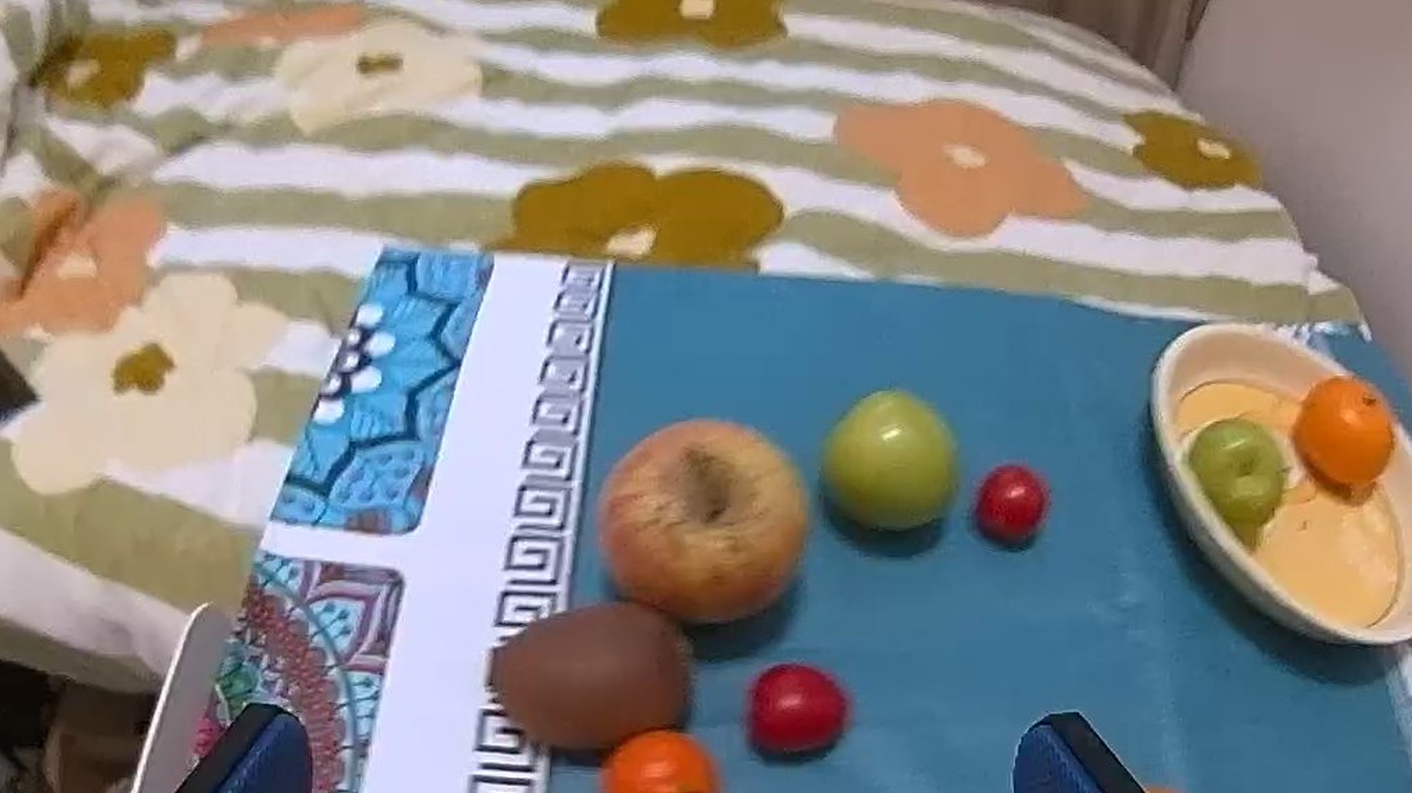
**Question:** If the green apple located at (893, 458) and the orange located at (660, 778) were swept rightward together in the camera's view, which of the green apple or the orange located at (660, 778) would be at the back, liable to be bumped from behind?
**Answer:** the orange

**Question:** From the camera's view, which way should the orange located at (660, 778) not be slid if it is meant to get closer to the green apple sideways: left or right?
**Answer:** left

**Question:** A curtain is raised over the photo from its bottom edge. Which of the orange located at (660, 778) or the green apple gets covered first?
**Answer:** the orange

